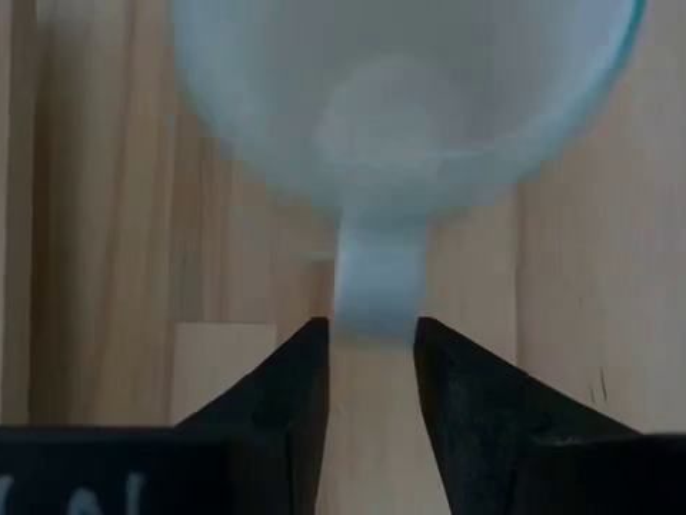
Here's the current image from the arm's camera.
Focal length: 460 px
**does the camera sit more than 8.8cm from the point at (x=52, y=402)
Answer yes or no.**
Yes.

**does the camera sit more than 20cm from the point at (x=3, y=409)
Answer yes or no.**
No.

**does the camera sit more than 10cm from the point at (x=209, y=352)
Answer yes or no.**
Yes.

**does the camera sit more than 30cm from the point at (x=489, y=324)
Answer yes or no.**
No.

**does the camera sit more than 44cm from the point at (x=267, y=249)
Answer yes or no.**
No.

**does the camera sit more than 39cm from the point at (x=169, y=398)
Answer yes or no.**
No.

